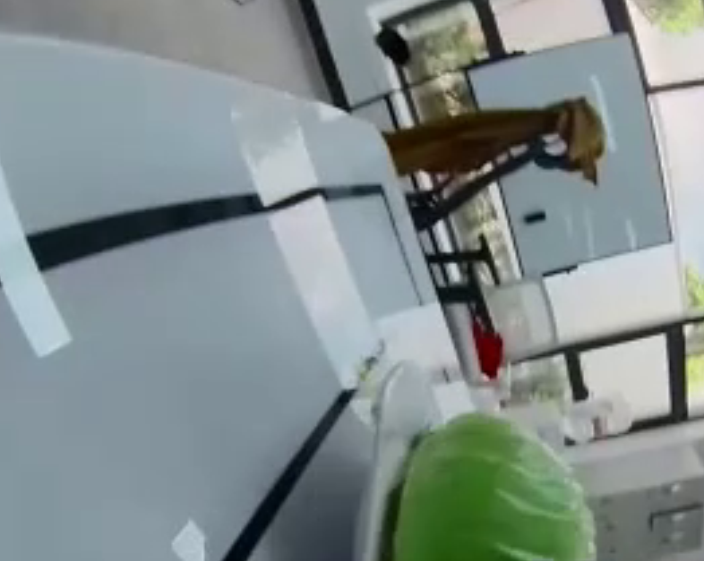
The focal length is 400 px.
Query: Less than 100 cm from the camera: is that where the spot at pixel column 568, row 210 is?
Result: No.
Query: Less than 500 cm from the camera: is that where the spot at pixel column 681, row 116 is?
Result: Yes.
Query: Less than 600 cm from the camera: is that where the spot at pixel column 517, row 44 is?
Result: Yes.
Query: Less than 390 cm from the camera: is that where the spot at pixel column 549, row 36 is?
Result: Yes.
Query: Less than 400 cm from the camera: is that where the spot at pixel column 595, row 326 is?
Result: Yes.
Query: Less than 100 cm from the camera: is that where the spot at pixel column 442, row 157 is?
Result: No.
